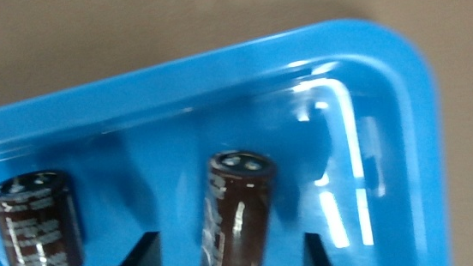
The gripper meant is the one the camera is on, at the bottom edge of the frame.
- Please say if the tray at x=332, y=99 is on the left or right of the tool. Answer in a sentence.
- From the hand's current position, the tray at x=332, y=99 is to the right.
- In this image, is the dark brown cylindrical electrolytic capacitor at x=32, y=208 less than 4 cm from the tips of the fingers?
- no
